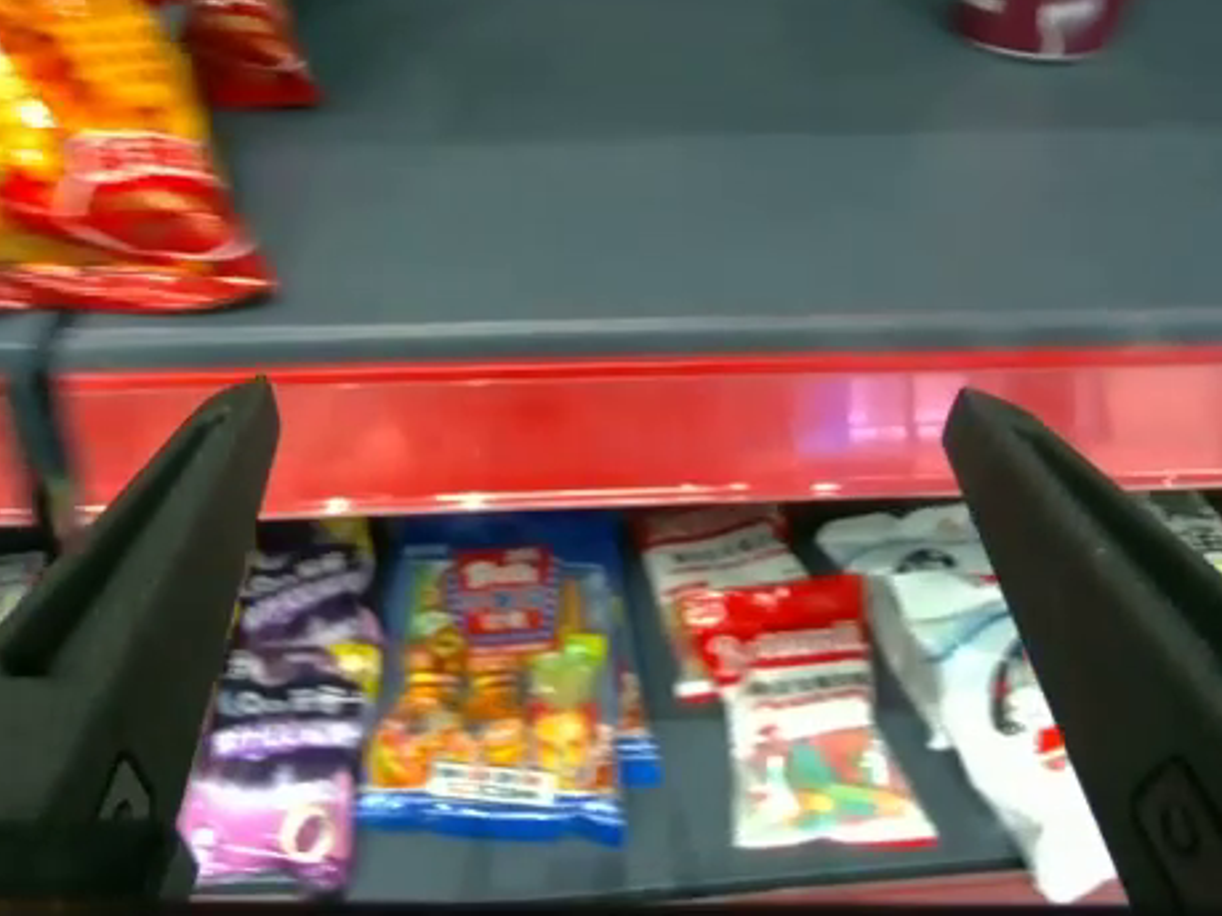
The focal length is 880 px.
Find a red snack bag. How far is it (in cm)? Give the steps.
Position in the image: (781, 635)
Edges: (778, 583), (835, 840)
Span in pixels = sqrt((835 - 778)^2 + (840 - 583)^2) = 263 px
Physical span ≈ 15.3 cm
Depth = focal length * physical span / span in pixels = 880 * 15.3 / 263 = 51.2 cm
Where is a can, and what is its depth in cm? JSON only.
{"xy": [1042, 6], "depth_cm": 33.0}
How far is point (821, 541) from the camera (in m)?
0.621
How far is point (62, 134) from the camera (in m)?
0.201
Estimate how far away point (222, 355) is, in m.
0.214
